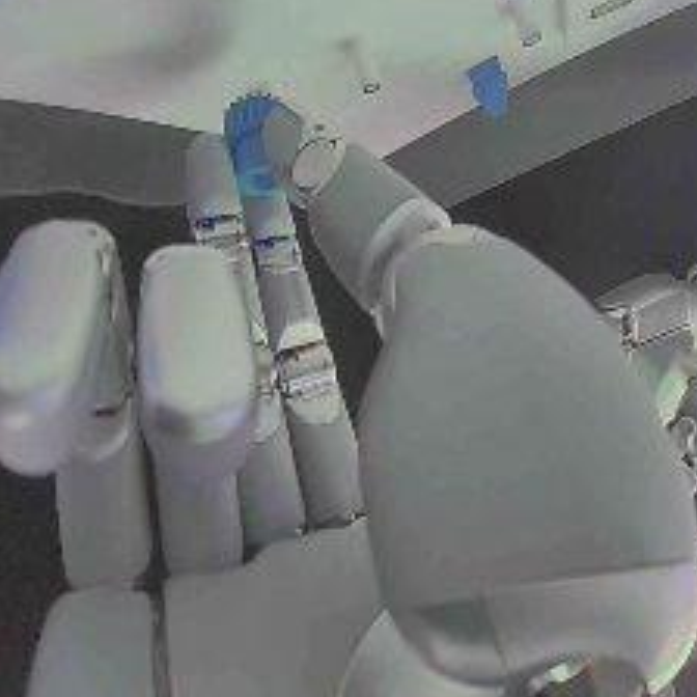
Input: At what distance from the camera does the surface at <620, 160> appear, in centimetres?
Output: ~59.9 cm
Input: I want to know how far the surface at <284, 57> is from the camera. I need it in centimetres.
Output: ~14.8 cm
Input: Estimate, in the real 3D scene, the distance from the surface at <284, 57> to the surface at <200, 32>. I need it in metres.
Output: ~0.041 m
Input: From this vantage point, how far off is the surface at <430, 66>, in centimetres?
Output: ~19.5 cm
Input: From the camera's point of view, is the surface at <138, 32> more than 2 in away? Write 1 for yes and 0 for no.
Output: 1
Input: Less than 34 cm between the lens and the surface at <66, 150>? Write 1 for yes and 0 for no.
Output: 1
